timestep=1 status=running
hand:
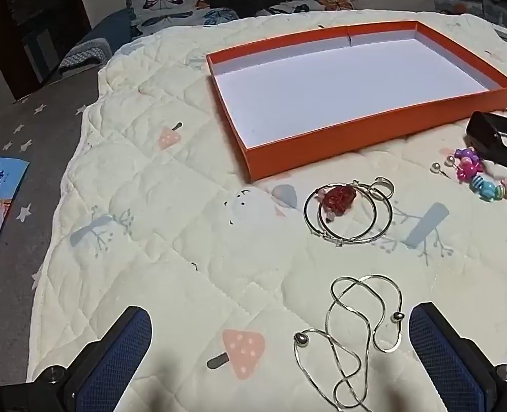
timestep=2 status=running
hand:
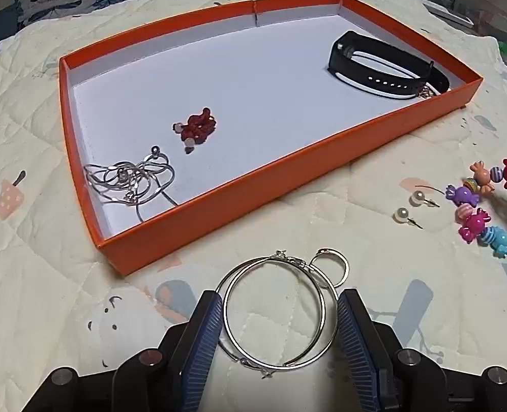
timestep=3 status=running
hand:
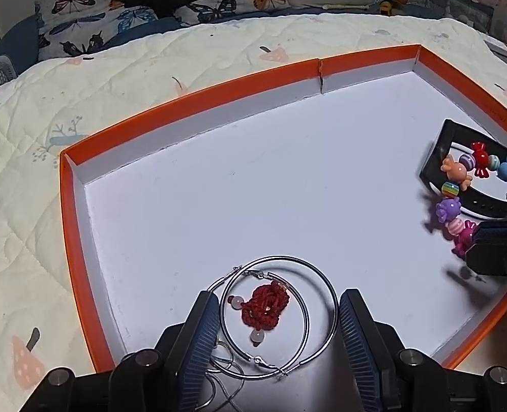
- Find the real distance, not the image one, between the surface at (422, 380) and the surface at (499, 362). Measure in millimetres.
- 94 mm
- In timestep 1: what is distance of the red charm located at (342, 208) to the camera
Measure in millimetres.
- 200 mm
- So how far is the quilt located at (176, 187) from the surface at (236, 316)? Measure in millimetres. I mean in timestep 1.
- 115 mm
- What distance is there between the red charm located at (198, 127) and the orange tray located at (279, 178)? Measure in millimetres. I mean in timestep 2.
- 66 mm
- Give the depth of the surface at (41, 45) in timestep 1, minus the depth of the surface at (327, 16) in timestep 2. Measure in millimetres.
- 2007 mm
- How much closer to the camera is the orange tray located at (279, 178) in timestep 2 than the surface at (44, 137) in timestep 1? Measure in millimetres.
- 212 mm
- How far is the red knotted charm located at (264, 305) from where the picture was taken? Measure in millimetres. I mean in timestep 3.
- 127 mm
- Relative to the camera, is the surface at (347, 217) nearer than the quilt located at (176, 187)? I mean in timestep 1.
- yes
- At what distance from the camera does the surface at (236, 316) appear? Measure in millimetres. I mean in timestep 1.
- 162 mm
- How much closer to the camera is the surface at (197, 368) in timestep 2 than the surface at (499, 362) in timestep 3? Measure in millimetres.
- 21 mm
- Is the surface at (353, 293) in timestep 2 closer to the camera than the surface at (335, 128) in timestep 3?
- yes
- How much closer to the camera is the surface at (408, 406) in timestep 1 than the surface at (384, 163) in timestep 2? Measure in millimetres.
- 60 mm
